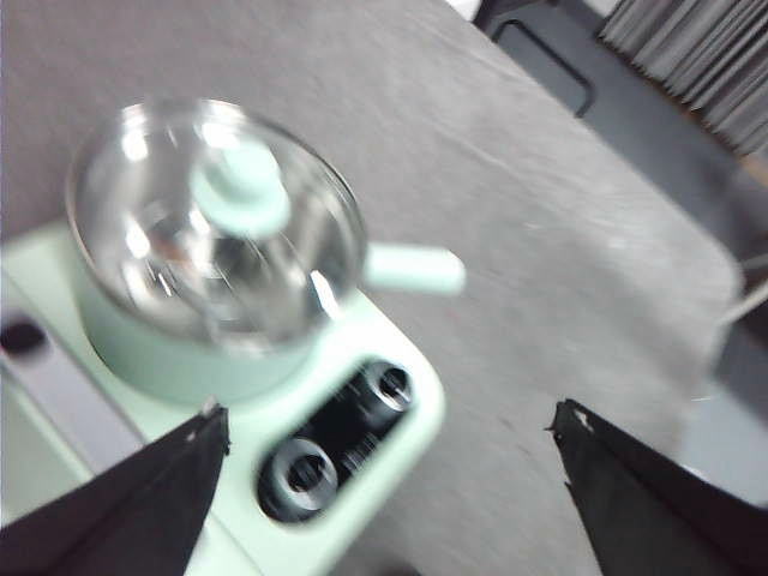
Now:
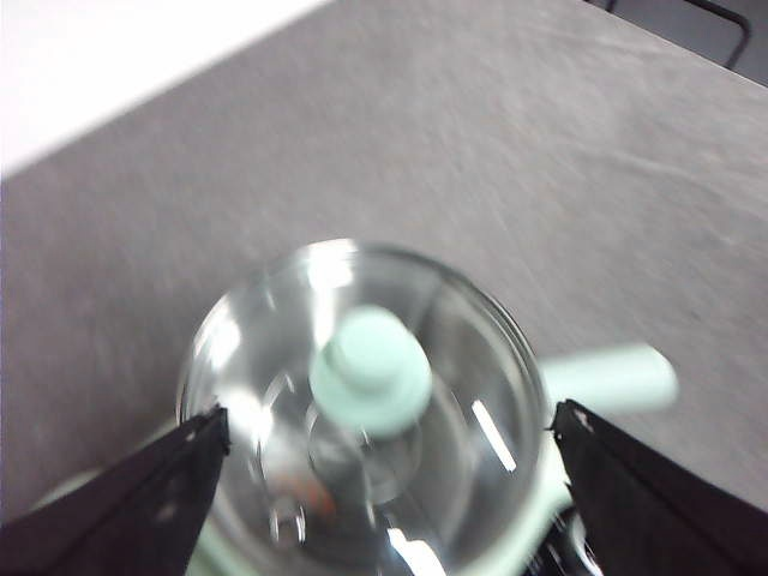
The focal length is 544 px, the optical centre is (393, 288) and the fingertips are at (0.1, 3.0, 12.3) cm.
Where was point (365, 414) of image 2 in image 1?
[231, 217]
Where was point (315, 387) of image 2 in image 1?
[196, 192]
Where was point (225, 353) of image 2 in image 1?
[135, 154]
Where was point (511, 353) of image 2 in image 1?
[351, 228]
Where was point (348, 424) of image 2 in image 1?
[214, 226]
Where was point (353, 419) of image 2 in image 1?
[219, 218]
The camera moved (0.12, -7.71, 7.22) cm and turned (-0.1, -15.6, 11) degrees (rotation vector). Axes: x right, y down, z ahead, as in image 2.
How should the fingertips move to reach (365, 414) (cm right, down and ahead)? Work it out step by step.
In image 1: (231, 217)
Lens distortion: small
Corrected for the turn = (231, 217) rotated by (0.1, 15.6, -11) degrees = (373, 236)
Shift in y = 236 − 414 = -178 px
Pixels from centre = 236 − 288 = -52 px
Depth = (focal length × move down − pixels from centre × move ahead) / shift = (544 × (-7.71) − (-52) × 7.22) / (-178) = (-4194.24 − (-375.44)) / (-178) = -3818.8 / (-178) = 21.5 cm
Right of the camera = (x − centre x) × depth / focal length = (365 − 393) × 21.5 / 544 = -1.1 cm
Down from the camera = (y − centre y) × depth / focal length = (414 − 288) × 21.5 / 544 = 5.0 cm
Offset = (right, down, depth) − fingertips = (-1.1, 5.0, 21.5) − (0.1, 3.0, 12.3) = (-1.2, 2.0, 9.2) cm
Between the fingers? no
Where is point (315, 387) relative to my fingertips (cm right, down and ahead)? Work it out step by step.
In image 1: (196, 192)
Lens distortion: small
Corrected for the turn = (196, 192) rotated by (0.1, 15.6, -11) degrees = (338, 220)
Shift in y = 220 − 387 = -167 px
Pixels from centre = 220 − 288 = -68 px
Depth = (focal length × move down − pixels from centre × move ahead) / shift = (544 × (-7.71) − (-68) × 7.22) / (-167) = (-4194.24 − (-490.96)) / (-167) = -3703.28 / (-167) = 22.2 cm
Right of the camera = (x − centre x) × depth / focal length = (315 − 393) × 22.2 / 544 = -3.2 cm
Down from the camera = (y − centre y) × depth / focal length = (387 − 288) × 22.2 / 544 = 4.0 cm
Offset = (right, down, depth) − fingertips = (-3.2, 4.0, 22.2) − (0.1, 3.0, 12.3) = (-3.3, 1.0, 9.9) cm
Between the fingers? no
